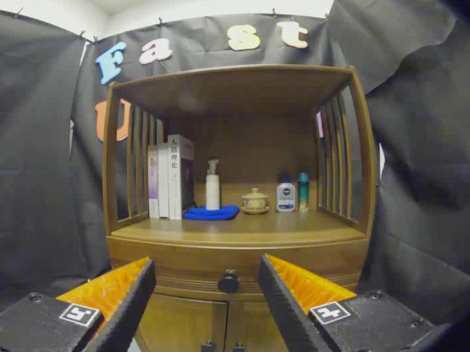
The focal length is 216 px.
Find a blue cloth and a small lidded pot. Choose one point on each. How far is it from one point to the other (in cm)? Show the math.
Blue cloth: at (212, 213), depth ≈ 59.0 cm
Small lidded pot: at (255, 200), depth ≈ 63.1 cm
Difference in the image plane ≈ 13.3 cm
Depth difference = 63.1 − 59.0 = 4.1 cm
Distance = √(difference in the image plane² + depth difference²) = √(13.3² + 4.1²) = 13.9 cm
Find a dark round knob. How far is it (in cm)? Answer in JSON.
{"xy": [228, 280], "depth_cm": 31.3}
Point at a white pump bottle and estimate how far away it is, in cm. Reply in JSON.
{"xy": [213, 185], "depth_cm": 69.0}
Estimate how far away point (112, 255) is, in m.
0.399
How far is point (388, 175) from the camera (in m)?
0.767
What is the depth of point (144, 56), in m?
1.167
